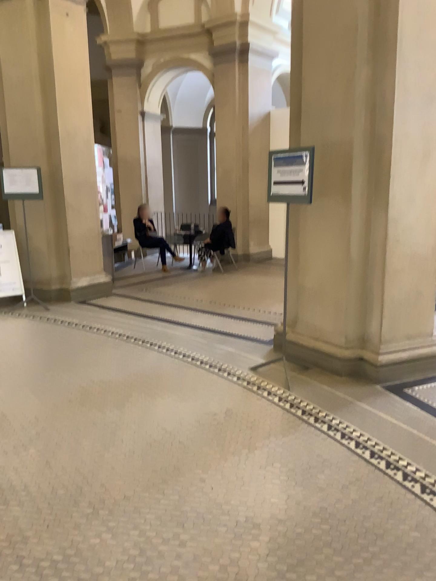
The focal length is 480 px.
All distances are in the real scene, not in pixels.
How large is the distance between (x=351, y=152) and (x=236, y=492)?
2622 mm

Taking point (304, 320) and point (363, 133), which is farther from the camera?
point (304, 320)

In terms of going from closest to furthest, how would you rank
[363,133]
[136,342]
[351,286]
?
[363,133]
[351,286]
[136,342]

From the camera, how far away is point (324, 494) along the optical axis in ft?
7.99

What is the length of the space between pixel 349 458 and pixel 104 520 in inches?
54.2

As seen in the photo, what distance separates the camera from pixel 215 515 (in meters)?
2.30

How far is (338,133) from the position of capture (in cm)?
377

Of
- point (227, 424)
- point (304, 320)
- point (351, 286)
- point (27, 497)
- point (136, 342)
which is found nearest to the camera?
point (27, 497)

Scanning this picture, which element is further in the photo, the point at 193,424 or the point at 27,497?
the point at 193,424

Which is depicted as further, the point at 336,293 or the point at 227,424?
the point at 336,293

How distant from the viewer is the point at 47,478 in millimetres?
2592

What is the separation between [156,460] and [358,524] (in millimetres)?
1132

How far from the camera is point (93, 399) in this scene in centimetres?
356

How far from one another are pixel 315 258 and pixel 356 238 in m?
0.44

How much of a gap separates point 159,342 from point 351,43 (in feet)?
10.2

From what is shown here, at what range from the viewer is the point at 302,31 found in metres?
3.91

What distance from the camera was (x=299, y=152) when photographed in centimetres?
359

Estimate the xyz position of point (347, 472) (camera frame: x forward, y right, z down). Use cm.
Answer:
(262, 70, 100)

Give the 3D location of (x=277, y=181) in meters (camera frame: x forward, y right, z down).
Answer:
(3.56, 0.43, -0.79)

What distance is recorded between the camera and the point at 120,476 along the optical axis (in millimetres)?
2596

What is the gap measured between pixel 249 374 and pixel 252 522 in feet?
5.91

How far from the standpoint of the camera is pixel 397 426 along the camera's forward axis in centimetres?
308

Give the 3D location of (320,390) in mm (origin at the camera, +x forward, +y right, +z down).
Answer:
(3676, 771, 774)
